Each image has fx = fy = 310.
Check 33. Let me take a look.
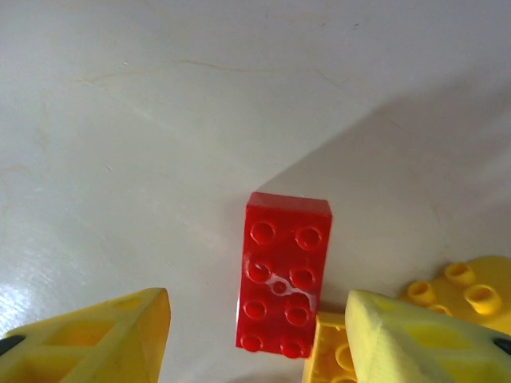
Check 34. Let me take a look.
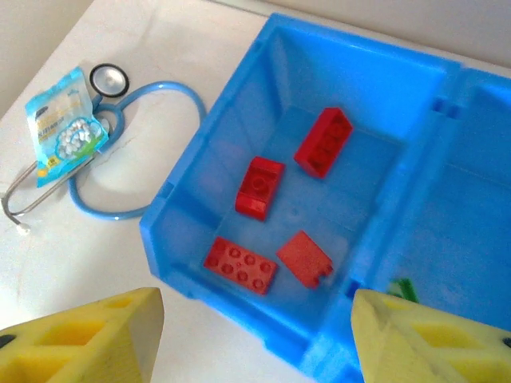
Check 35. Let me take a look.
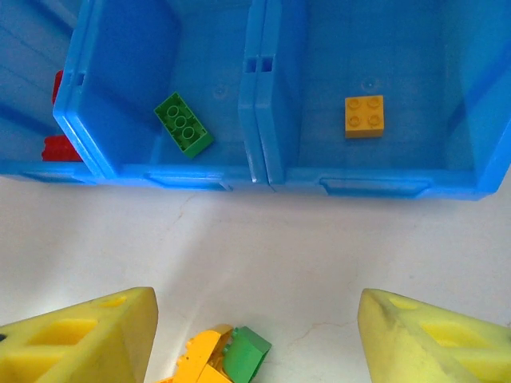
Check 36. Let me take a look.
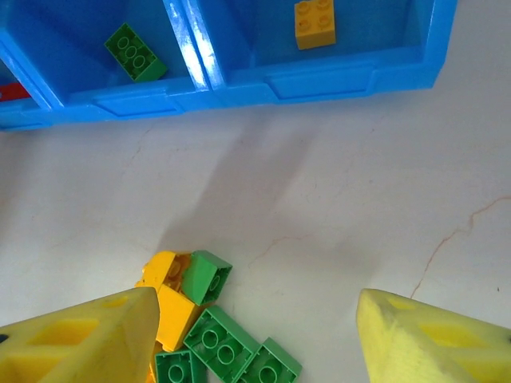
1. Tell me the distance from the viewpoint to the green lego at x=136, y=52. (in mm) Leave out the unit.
300
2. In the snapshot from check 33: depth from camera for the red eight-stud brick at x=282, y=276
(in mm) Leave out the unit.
115
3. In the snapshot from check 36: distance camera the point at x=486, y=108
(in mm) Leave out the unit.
225
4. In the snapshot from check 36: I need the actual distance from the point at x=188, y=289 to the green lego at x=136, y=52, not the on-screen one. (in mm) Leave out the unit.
226
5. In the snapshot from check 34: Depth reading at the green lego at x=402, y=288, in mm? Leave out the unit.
256
